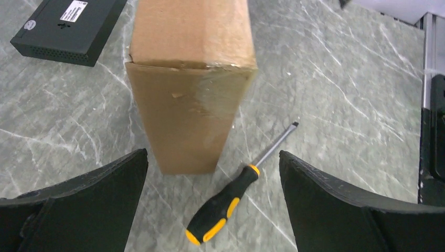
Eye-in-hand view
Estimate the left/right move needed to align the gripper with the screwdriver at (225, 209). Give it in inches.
To be in line with the screwdriver at (225, 209), the fingertips should slide 0.4in to the right.

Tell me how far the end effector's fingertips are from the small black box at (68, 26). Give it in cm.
The distance from the fingertips to the small black box at (68, 26) is 31.6cm.

